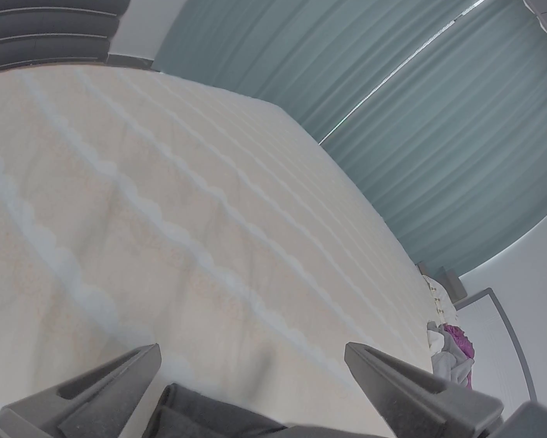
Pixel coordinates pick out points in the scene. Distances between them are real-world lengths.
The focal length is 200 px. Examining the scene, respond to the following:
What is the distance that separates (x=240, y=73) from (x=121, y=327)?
165.6cm

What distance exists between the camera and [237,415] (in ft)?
0.272

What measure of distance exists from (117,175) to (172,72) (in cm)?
189.5

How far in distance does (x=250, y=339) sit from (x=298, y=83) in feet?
4.930

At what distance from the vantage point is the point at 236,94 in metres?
0.666

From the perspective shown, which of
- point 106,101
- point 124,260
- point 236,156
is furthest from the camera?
point 236,156

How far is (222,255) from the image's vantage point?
165 millimetres

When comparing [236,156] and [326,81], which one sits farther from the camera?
[326,81]

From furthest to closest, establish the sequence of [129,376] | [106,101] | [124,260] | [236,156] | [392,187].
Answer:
[392,187] > [236,156] > [106,101] > [124,260] > [129,376]

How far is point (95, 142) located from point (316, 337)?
0.940ft

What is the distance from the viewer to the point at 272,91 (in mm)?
1302

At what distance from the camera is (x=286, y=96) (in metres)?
1.296

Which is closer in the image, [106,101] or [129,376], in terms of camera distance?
[129,376]

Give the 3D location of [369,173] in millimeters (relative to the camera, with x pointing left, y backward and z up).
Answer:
(-668, -1358, 328)

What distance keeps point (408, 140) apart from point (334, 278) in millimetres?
1380

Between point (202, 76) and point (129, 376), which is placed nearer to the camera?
point (129, 376)

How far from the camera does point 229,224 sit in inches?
7.69

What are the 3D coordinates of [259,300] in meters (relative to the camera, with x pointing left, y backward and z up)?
(0.011, -0.160, -0.068)

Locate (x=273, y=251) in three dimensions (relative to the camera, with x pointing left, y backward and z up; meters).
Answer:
(0.000, -0.216, -0.035)

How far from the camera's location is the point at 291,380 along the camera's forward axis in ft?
0.418

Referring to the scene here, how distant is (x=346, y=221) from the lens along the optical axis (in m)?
0.500

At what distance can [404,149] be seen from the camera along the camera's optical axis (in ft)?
4.035
